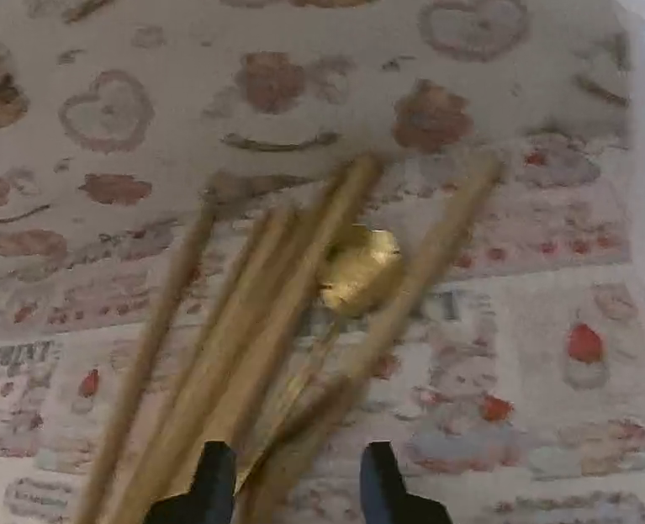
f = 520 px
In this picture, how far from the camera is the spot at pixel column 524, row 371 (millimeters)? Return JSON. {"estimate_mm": 133}
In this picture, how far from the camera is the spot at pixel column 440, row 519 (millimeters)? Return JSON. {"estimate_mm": 86}
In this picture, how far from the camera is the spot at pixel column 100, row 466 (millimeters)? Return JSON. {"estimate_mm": 159}
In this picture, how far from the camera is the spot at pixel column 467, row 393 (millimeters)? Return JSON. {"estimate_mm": 135}
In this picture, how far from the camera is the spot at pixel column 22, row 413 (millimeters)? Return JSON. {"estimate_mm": 191}
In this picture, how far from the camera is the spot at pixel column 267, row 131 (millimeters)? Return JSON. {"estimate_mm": 189}
